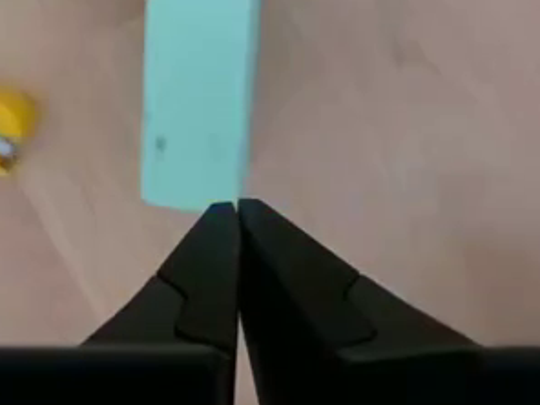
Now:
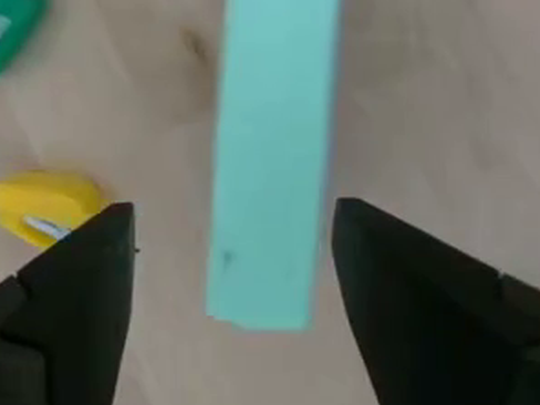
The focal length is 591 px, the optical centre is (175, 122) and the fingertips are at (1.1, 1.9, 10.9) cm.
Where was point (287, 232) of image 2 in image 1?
[216, 116]
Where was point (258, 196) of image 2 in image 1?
[188, 82]
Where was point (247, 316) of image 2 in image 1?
[180, 197]
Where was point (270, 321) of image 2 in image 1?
[203, 200]
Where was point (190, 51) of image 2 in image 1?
out of view
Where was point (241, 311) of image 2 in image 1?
[174, 193]
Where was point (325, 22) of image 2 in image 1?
out of view
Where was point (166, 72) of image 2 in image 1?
out of view
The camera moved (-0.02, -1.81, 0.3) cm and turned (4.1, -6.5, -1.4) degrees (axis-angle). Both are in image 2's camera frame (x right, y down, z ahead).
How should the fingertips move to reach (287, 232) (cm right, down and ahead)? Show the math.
In image 1: (216, 116)
Lens distortion: small
Corrected for the turn = (216, 116) rotated by (-4.1, 6.5, 1.4) degrees = (284, 160)
Disparity in y = 160 − 232 = -72 px
Pixels from centre = 160 − 122 = 38 px
Depth = (focal length × move down − pixels from centre × move ahead) ÷ disparity = (591 × (-1.81) − 38 × 0.3) ÷ (-72) = (-1069.71 − 11.4) ÷ (-72) = -1081.11 ÷ (-72) = 15.0 cm
Right of the camera = (x − centre x) × depth ÷ focal length = (287 − 175) × 15.0 ÷ 591 = 2.8 cm
Down from the camera = (y − centre y) × depth ÷ focal length = (232 − 122) × 15.0 ÷ 591 = 2.8 cm
Offset = (right, down, depth) − fingertips = (2.8, 2.8, 15.0) − (1.1, 1.9, 10.9) = (1.7, 0.9, 4.1) cm
Is that point where the fingertips would close? no
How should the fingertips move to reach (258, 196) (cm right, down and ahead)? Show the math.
In image 1: (188, 82)
Lens distortion: small
Corrected for the turn = (188, 82) rotated by (-4.1, 6.5, 1.4) degrees = (256, 125)
Disparity in y = 125 − 196 = -71 px
Pixels from centre = 125 − 122 = 3 px
Depth = (focal length × move down − pixels from centre × move ahead) ÷ disparity = (591 × (-1.81) − 3 × 0.3) ÷ (-71) = (-1069.71 − 0.9) ÷ (-71) = -1070.61 ÷ (-71) = 15.1 cm
Right of the camera = (x − centre x) × depth ÷ focal length = (258 − 175) × 15.1 ÷ 591 = 2.1 cm
Down from the camera = (y − centre y) × depth ÷ focal length = (196 − 122) × 15.1 ÷ 591 = 1.9 cm
Offset = (right, down, depth) − fingertips = (2.1, 1.9, 15.1) − (1.1, 1.9, 10.9) = (1.0, 0.0, 4.2) cm
Is that point where the fingertips would close? no
